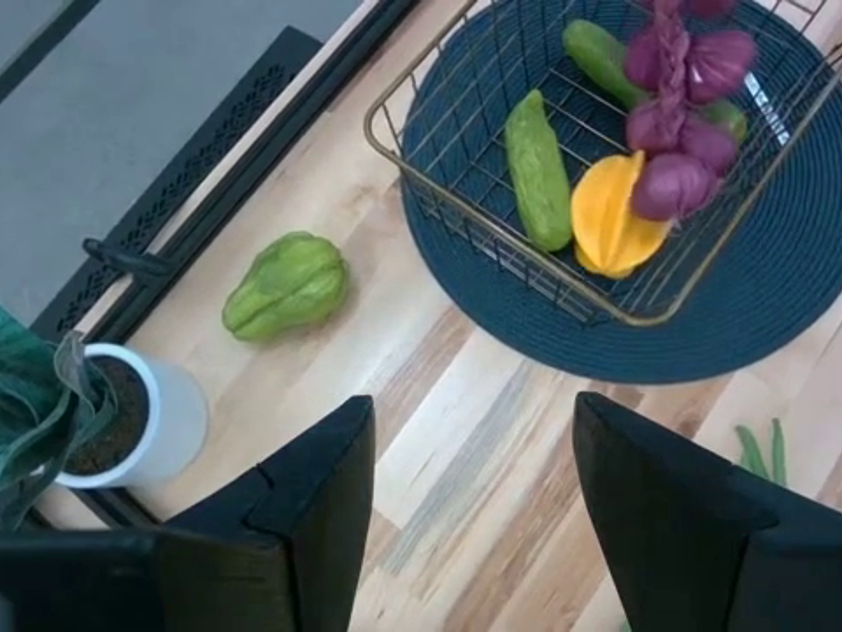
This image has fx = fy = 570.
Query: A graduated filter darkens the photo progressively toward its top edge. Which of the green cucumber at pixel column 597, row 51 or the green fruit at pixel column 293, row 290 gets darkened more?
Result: the green cucumber
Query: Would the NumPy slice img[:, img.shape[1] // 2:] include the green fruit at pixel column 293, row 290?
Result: no
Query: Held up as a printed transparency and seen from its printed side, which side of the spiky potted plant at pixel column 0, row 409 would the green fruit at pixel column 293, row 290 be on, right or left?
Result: right
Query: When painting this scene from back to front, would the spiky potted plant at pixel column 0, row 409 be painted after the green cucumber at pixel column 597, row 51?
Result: yes
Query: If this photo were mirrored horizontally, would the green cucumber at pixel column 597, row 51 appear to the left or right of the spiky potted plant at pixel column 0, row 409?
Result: left
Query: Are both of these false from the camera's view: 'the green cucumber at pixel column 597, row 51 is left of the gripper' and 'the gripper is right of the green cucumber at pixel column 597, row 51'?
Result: yes
